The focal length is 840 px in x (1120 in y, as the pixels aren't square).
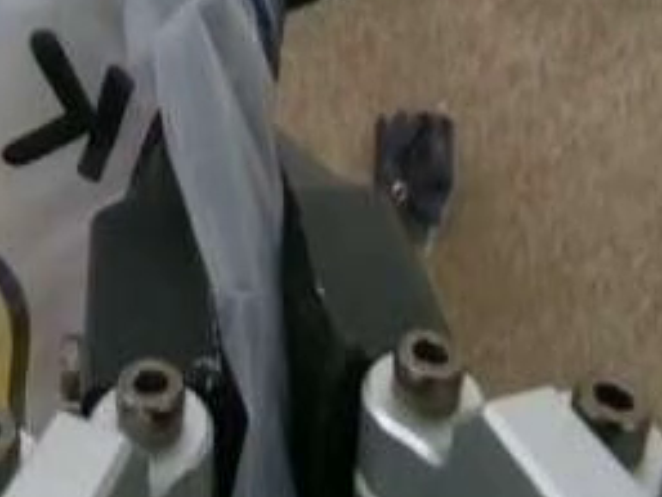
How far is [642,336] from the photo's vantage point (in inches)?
16.85

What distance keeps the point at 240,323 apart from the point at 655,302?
36.5 cm

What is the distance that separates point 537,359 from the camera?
0.434 meters

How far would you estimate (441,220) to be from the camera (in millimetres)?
466

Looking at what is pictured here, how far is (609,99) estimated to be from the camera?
1.533ft

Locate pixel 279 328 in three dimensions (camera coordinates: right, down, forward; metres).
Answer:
(-0.007, 0.007, 0.107)

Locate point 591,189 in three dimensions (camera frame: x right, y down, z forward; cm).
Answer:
(12.6, -2.4, 45.7)

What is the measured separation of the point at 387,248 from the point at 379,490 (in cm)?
2.6

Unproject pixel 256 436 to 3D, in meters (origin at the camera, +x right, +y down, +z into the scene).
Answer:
(-0.009, 0.017, 0.100)

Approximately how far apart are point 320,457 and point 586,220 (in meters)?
0.375

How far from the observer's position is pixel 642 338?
1.403ft

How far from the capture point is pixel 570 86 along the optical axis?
47.4cm

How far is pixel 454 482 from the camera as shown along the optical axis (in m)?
0.088

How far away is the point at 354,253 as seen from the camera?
0.108 meters

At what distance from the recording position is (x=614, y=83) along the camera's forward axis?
0.469 metres
